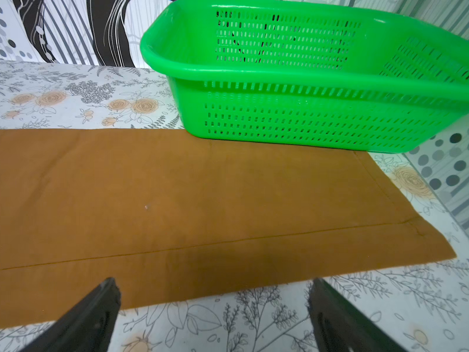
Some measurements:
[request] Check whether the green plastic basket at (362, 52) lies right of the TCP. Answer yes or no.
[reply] Yes
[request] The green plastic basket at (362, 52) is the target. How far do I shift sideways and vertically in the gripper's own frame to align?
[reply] 25.6 cm right, then 11.5 cm up
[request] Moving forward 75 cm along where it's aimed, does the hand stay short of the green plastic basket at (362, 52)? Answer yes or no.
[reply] No
